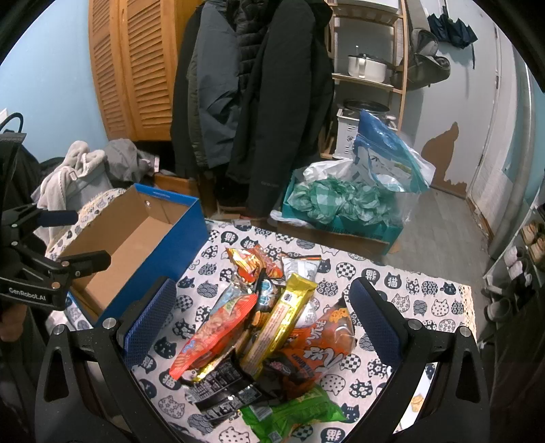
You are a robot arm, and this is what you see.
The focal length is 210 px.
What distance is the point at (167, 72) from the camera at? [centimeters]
60.8 centimetres
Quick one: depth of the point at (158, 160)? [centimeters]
105.3 centimetres
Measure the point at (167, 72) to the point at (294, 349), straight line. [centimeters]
93.5 centimetres
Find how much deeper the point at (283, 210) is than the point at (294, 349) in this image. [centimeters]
33.4 centimetres
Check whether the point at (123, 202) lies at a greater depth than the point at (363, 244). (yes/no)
no
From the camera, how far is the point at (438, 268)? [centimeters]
76.5 centimetres
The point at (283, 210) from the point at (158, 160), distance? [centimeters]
86.2 centimetres
